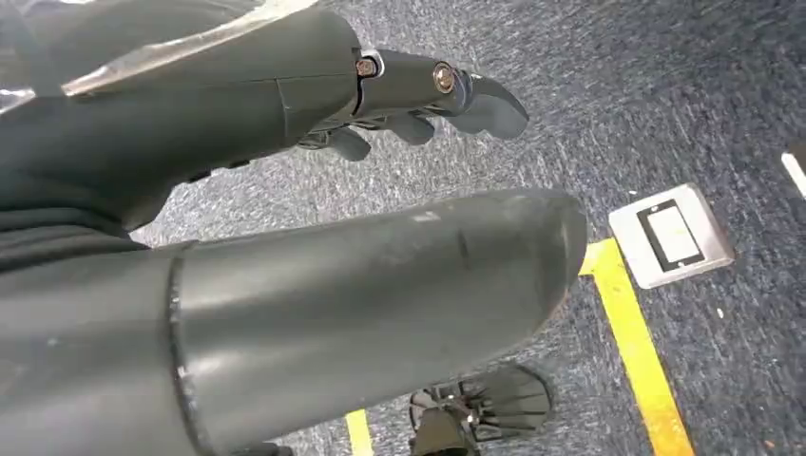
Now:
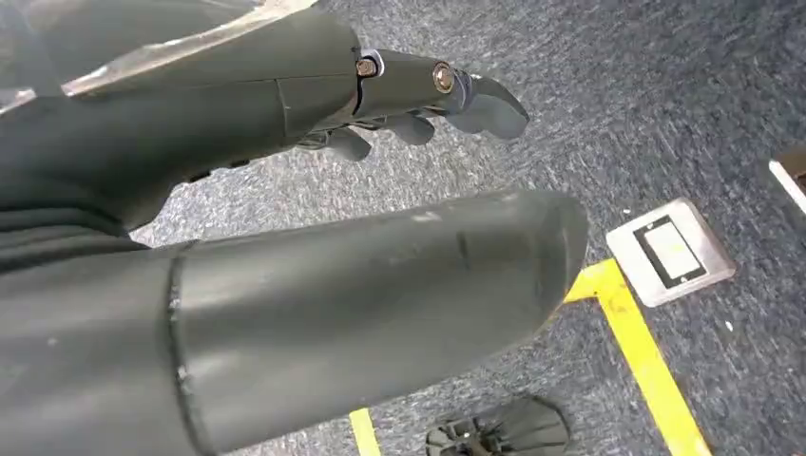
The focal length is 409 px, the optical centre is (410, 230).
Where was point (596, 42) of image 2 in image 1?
[622, 18]
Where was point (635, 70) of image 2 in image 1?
[658, 50]
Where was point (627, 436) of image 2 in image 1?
[607, 411]
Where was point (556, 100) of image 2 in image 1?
[574, 74]
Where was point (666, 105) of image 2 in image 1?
[686, 88]
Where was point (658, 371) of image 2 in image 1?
[644, 352]
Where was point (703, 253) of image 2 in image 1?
[704, 239]
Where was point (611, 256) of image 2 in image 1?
[612, 236]
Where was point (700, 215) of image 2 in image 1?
[706, 201]
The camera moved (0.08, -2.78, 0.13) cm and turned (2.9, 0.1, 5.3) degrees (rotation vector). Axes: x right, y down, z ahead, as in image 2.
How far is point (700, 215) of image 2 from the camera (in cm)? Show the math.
Same point in image 1: (706, 201)
Lens distortion: small
Without the rotation = (706, 201) rotated by (-2.9, -0.1, -5.3) degrees = (701, 195)
Disparity in y = 195 − 215 = -20 px
Pixels from centre = 195 − 230 = -35 px
Depth = (focal length × move down − pixels from centre × move ahead) / disparity = (409 × (-2.78) − (-35) × 0.13) / (-20) = (-1137.02 − (-4.55)) / (-20) = -1132.47 / (-20) = 56.6 cm
